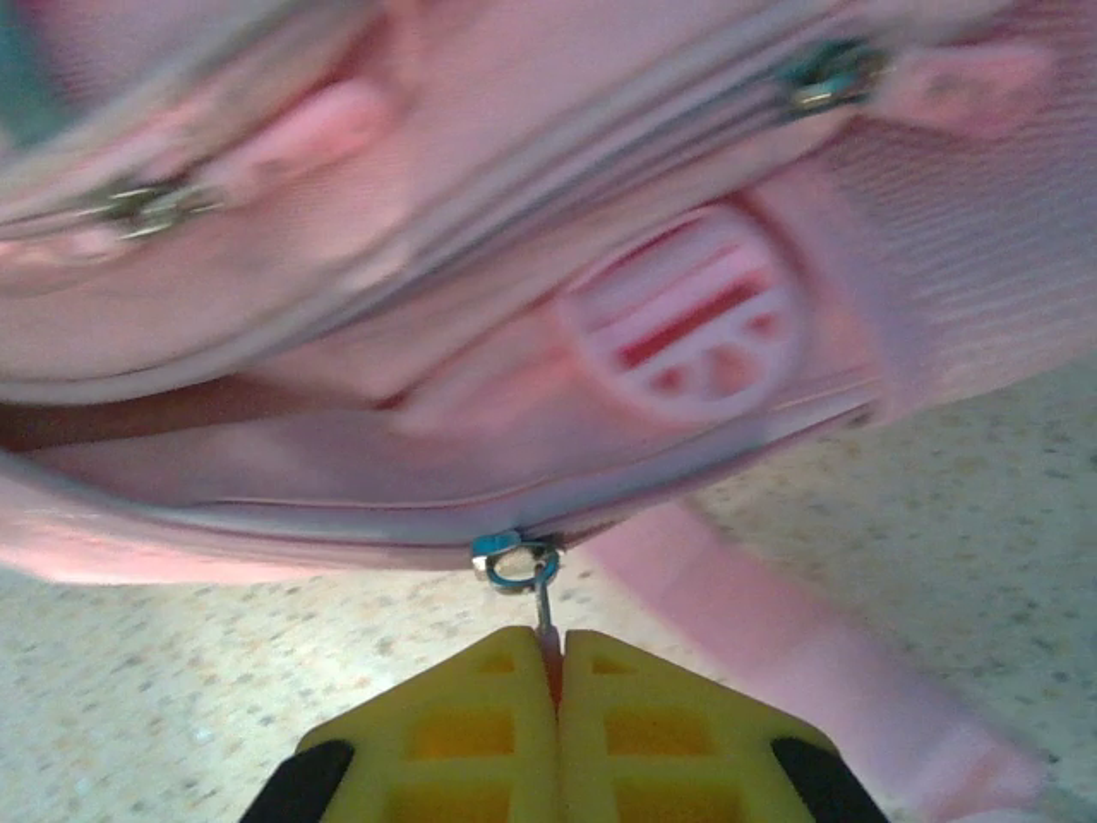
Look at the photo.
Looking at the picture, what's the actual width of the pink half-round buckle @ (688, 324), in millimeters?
30 mm wide.
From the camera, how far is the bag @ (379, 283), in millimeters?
It's about 95 mm away.
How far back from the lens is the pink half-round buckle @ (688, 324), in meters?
0.094 m, roughly.
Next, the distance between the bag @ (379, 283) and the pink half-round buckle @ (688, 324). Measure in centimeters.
About 4.4 cm, straight-line.
